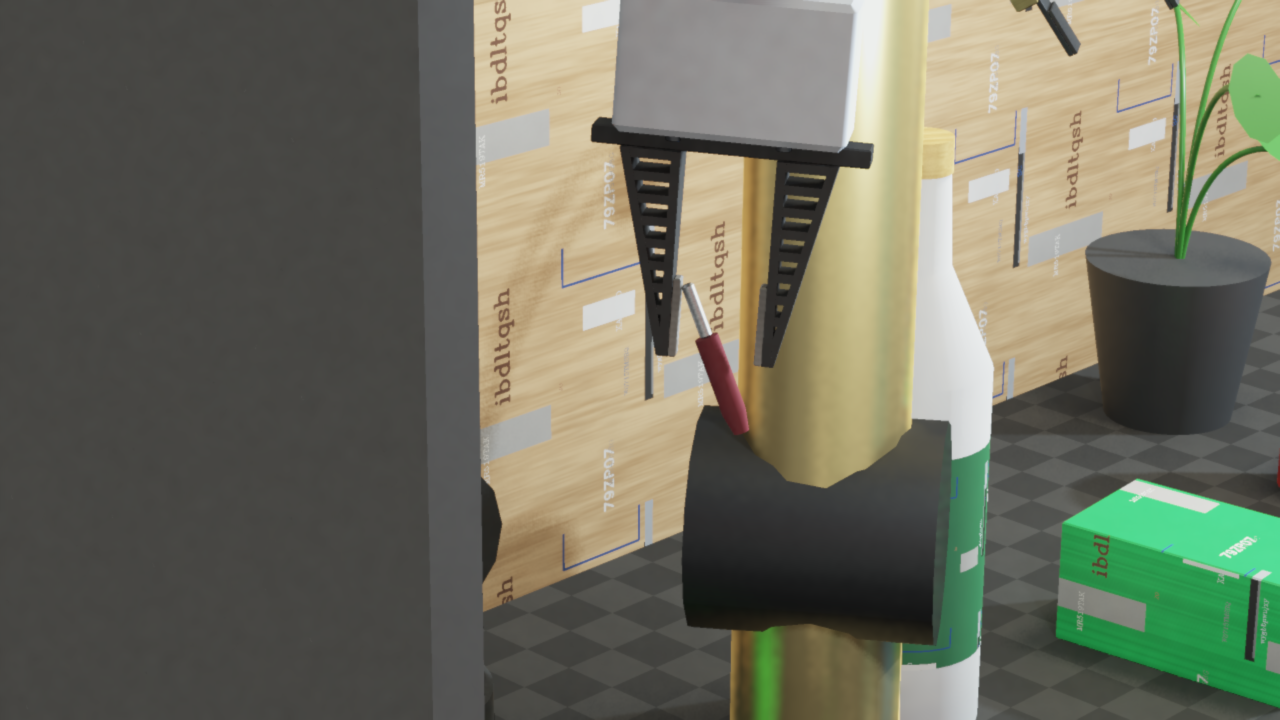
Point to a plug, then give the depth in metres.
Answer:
(717, 366), 0.953 metres

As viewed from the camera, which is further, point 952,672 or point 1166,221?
point 1166,221

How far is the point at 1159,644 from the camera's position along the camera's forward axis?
1576 millimetres

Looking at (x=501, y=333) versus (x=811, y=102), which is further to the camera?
(x=501, y=333)

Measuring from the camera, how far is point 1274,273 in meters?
2.753

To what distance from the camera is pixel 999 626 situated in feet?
5.351

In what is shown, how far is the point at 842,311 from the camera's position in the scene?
4.159ft

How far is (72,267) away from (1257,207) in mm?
1900

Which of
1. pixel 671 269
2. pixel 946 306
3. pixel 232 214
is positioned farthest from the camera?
pixel 946 306

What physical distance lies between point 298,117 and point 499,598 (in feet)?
4.223

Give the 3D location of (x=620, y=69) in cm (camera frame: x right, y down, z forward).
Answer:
(-0.6, -8.8, 92.0)

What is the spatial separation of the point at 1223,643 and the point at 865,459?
346 mm

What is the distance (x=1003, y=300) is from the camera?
8.074ft

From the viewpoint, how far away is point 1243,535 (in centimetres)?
157.8

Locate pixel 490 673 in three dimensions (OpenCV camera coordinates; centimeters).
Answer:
(-7.4, 15.5, 150.4)

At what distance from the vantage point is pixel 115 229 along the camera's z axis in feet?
3.050

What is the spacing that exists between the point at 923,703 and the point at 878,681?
173 mm

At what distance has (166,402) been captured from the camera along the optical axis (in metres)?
0.933
